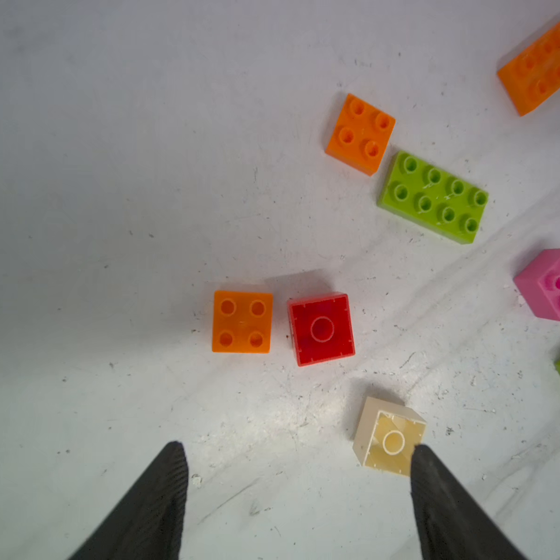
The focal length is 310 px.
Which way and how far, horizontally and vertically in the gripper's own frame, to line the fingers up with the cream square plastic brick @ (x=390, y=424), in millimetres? It's 49 mm right and 58 mm down in the gripper's frame.
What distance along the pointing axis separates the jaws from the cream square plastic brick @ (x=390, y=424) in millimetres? That'd be 60 mm.
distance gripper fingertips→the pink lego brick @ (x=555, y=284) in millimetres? Around 185 mm, I'd say.
